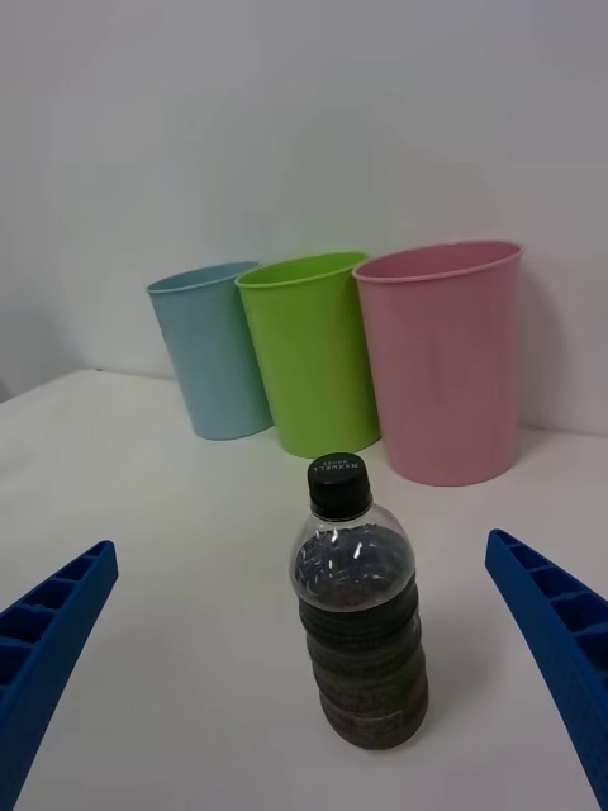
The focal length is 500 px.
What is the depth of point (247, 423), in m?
0.721
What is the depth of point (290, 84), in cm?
58.5
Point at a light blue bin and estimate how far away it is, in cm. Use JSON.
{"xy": [205, 331], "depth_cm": 65.2}
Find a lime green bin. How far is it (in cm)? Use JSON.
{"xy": [307, 331], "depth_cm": 55.5}
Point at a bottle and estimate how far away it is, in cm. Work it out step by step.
Location: (354, 575)
Endpoints: (298, 607), (417, 595)
Span in the image = sqrt((417 - 298)^2 + (607 - 595)^2) = 120 px
True span ≈ 6.4 cm
Distance = focal length * true span / span in the image = 500 * 6.4 / 120 = 26.7 cm
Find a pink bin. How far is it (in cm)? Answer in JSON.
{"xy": [442, 345], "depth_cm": 46.0}
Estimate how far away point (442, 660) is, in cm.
34.5
